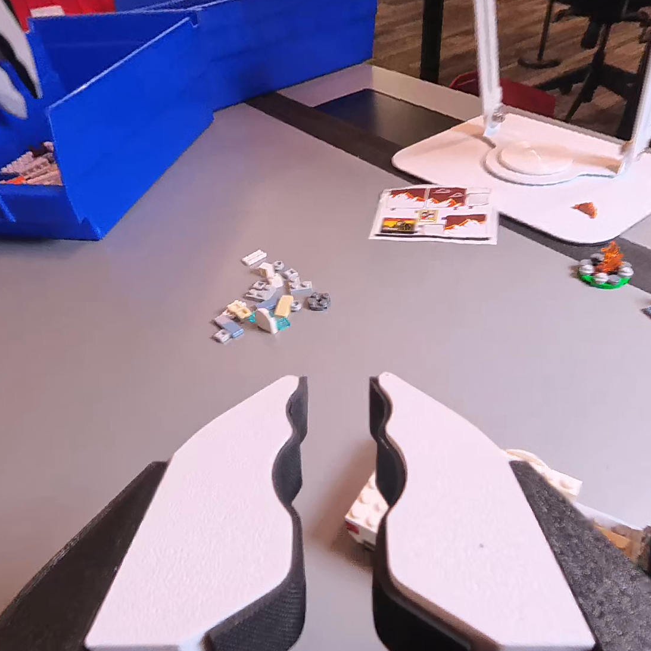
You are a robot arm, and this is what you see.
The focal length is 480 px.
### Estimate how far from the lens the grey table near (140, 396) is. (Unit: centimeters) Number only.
29.1

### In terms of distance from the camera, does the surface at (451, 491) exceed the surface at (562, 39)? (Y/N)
N

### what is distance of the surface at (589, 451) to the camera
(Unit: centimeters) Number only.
23.0

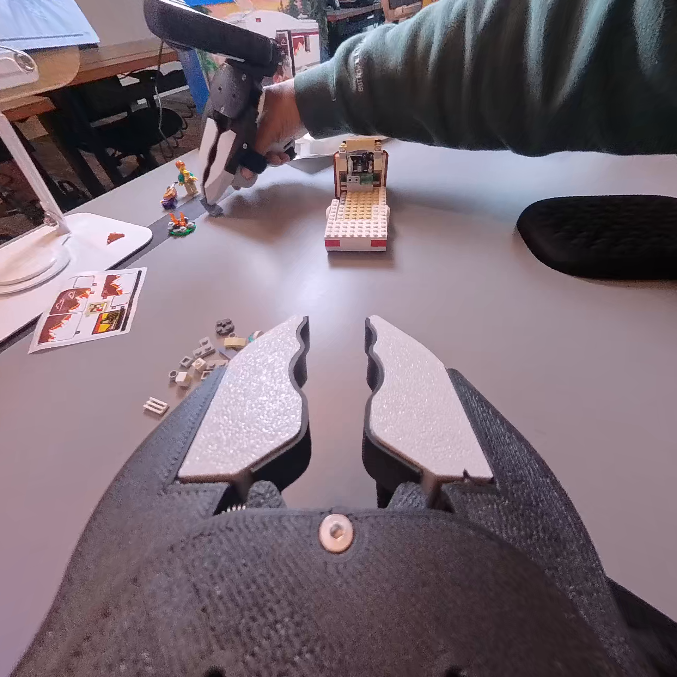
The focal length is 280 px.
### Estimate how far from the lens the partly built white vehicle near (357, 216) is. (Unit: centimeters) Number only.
32.2

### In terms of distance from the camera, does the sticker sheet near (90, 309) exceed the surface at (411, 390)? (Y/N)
Y

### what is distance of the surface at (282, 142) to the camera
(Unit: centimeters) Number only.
36.4

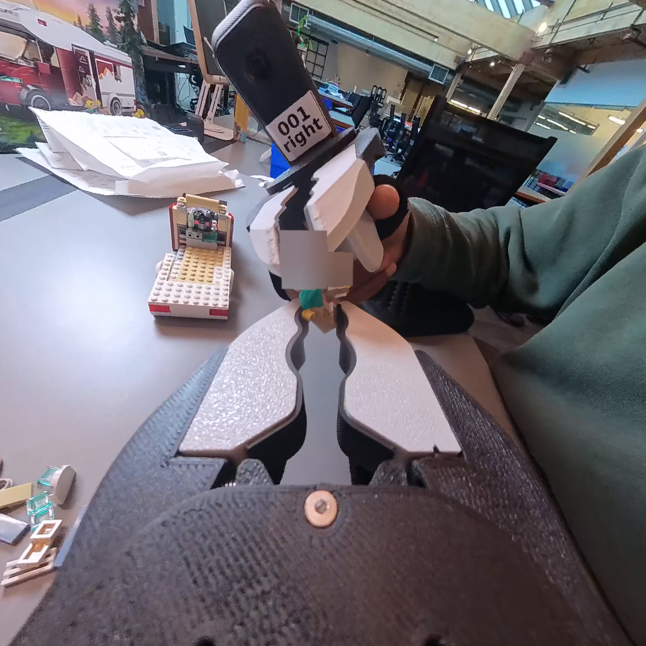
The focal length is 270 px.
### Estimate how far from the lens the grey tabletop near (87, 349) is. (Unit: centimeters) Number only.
20.5

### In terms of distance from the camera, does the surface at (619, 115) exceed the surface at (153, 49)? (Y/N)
Y

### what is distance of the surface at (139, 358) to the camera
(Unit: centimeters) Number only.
21.3

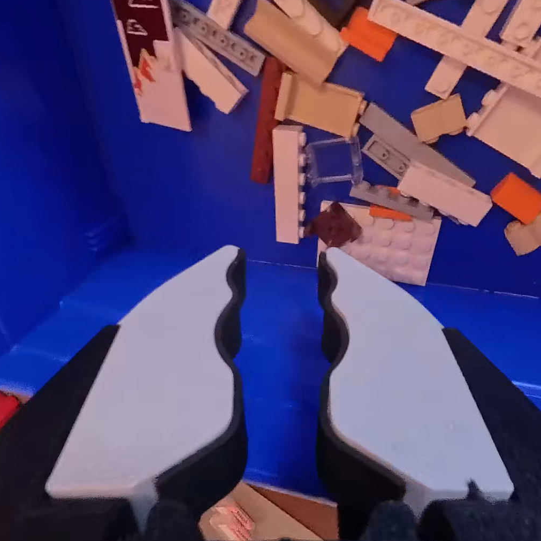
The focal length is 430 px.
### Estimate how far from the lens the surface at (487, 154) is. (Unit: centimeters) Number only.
15.3

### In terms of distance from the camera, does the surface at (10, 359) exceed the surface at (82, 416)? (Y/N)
Y

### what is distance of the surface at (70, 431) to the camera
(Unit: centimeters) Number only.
7.1

